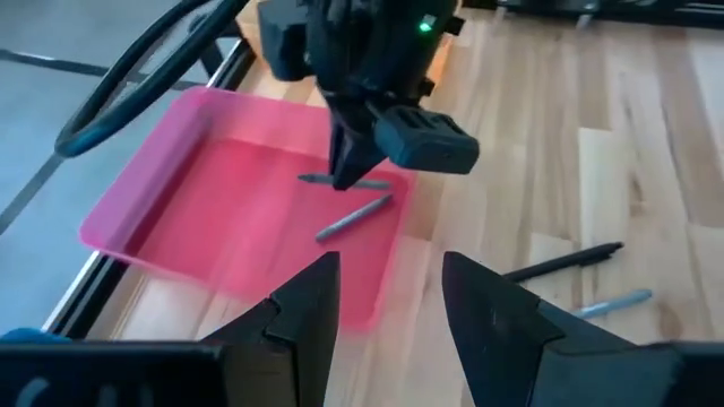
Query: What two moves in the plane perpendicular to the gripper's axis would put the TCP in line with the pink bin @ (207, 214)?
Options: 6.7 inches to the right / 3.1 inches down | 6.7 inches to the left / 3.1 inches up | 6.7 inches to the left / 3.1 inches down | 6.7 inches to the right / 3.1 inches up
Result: 6.7 inches to the left / 3.1 inches down
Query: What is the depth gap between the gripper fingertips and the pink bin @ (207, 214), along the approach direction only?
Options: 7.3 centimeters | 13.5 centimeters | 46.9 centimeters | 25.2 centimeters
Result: 25.2 centimeters
